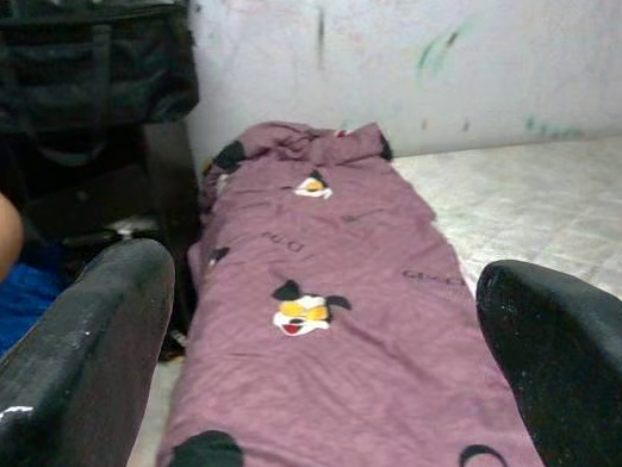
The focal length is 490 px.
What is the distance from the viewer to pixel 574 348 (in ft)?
0.232

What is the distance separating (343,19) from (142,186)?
66.0cm

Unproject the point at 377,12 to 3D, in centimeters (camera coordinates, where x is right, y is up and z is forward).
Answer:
(16.6, 55.6, 123.6)

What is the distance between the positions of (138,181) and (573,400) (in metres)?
1.035

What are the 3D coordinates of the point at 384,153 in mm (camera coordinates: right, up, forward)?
(192, 212, 1293)

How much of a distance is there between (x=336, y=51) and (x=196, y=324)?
33.32 inches

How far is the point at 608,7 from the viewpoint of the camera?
1.251 m

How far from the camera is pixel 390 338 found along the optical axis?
63.5 cm

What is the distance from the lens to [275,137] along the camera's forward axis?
1279 mm

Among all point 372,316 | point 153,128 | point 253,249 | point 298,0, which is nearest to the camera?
point 372,316

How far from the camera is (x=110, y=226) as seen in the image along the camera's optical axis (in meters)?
1.052

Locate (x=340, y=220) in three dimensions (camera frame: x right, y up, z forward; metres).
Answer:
(0.057, 0.024, 0.957)

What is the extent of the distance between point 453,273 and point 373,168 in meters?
0.460

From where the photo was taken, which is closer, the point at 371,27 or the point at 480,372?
the point at 480,372

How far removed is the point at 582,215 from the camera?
3.108 feet

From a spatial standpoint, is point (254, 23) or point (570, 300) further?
point (254, 23)

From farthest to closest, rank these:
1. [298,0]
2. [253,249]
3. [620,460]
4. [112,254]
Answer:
[298,0], [253,249], [112,254], [620,460]

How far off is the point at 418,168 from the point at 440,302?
62.5cm

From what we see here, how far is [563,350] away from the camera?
2.91 inches

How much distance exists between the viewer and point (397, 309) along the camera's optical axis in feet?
2.277

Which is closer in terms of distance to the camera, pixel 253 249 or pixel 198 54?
pixel 253 249

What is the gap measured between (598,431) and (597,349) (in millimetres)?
11

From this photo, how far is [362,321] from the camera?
2.224 feet
